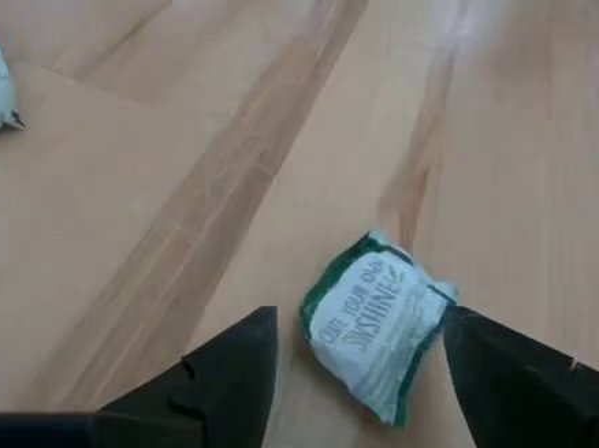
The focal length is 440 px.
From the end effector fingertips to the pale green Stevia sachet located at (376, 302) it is 0.01 metres.
